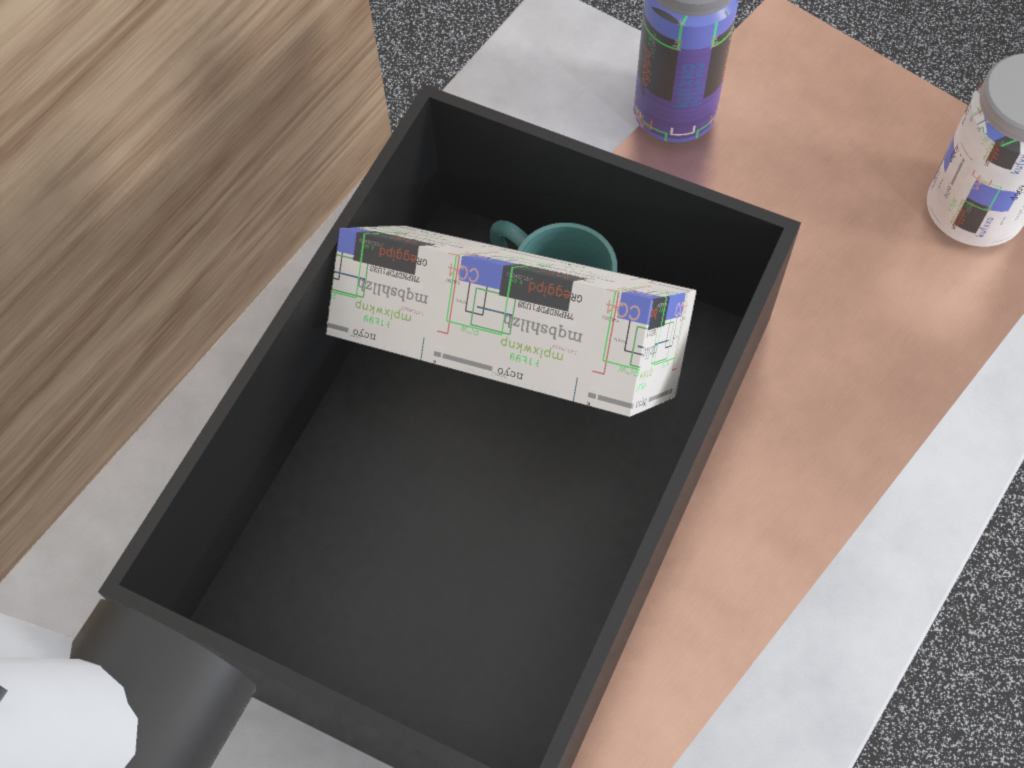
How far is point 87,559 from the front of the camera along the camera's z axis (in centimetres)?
80.6

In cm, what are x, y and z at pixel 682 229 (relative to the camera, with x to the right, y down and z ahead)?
(11.1, -10.0, 81.5)

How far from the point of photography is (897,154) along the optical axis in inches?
36.81

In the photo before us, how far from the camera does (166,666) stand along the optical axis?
0.432 meters

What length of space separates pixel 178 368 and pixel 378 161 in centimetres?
55.6

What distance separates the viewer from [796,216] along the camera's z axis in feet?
2.992

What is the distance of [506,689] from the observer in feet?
2.491

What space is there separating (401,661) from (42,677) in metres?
0.384

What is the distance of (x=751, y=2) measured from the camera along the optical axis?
201.3cm

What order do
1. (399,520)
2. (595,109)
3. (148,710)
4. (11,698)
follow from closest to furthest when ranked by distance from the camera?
(11,698), (148,710), (399,520), (595,109)

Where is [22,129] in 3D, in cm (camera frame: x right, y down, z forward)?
(-35.6, -18.5, 91.1)

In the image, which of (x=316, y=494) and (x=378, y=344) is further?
(x=316, y=494)

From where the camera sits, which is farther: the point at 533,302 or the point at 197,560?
the point at 197,560

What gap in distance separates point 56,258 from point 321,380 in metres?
0.321

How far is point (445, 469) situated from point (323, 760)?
19.8 centimetres

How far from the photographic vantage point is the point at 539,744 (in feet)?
2.441

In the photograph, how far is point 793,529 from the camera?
804 millimetres
